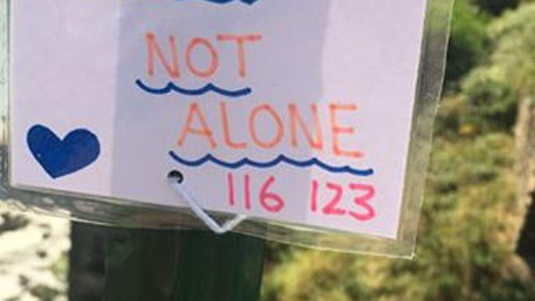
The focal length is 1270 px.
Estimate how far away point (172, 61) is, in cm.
40.7
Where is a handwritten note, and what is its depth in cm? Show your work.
Position in the image: (220, 50)
Edges: (14, 17), (417, 74)
Span in the image = √((417 − 14)² + (74 − 17)²) = 407 px
Real span ≈ 13.0 cm
Distance from the camera = focal length × real span / span in the image = 1270 × 13.0 / 407 = 40.6 cm
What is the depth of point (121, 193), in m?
0.420
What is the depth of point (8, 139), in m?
0.430
